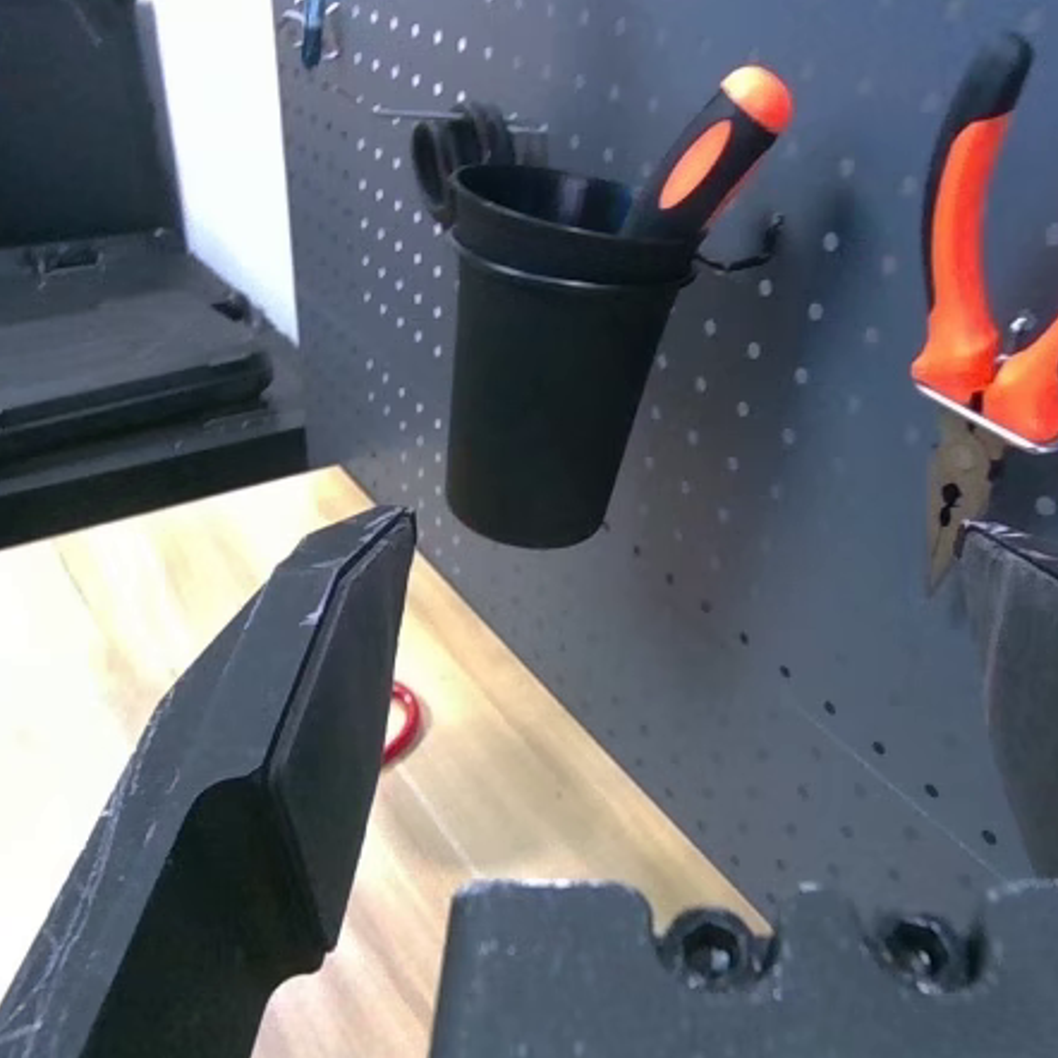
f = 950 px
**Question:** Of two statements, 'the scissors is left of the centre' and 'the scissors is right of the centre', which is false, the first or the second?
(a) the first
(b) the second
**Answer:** a

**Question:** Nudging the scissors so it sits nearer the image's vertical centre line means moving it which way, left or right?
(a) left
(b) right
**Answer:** a

